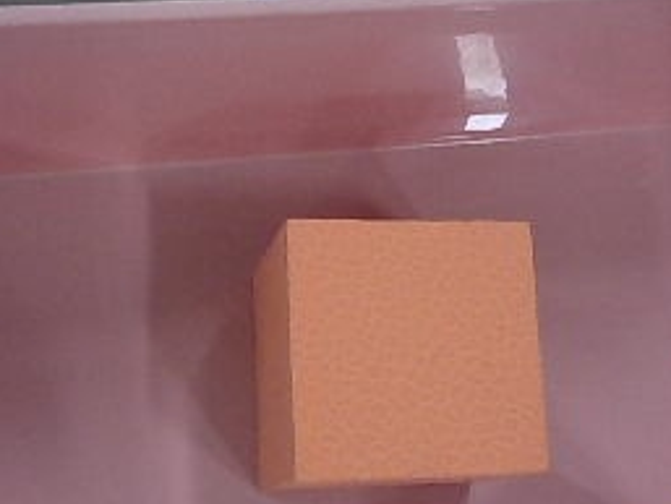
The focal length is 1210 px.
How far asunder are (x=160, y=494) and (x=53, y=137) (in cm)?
10.0

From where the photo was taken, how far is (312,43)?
0.926 ft

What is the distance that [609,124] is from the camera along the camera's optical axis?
14.63 inches

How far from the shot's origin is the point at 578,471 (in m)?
0.355

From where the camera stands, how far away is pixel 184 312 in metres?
0.342

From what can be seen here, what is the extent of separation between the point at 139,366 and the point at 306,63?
100mm

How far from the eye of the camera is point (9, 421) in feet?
1.078

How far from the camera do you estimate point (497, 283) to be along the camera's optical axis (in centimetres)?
29.9

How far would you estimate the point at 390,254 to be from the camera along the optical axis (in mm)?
295

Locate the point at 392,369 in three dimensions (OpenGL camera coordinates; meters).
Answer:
(0.014, -0.028, -0.291)

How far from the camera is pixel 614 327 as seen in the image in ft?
1.197

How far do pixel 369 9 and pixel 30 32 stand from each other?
7.4cm

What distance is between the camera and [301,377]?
0.287 metres

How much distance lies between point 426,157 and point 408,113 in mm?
30

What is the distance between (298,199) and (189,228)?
33 millimetres

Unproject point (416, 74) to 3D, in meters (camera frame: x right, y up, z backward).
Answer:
(0.021, 0.046, -0.310)

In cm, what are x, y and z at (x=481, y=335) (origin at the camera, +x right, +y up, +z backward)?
(3.6, -2.0, -29.6)

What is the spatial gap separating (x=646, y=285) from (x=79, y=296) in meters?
0.168
